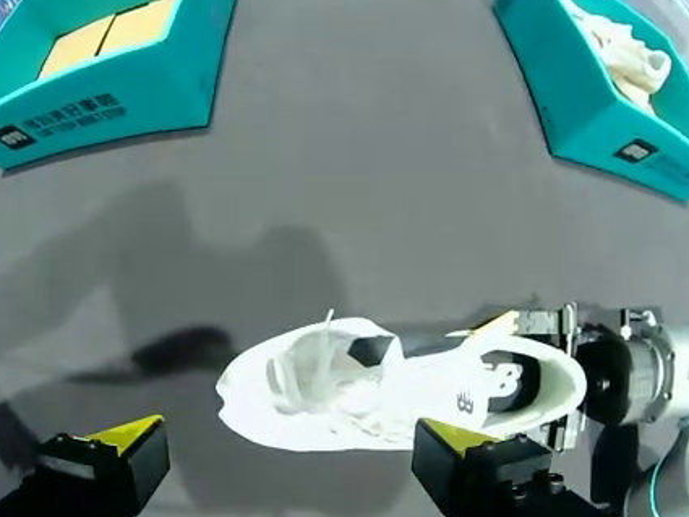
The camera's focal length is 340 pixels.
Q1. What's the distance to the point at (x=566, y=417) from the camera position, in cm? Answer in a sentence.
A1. It's about 22.7 cm away.

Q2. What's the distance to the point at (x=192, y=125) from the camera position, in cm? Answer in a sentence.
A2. It's about 33.4 cm away.

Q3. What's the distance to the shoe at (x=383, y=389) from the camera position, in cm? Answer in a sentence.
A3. It's about 21.5 cm away.

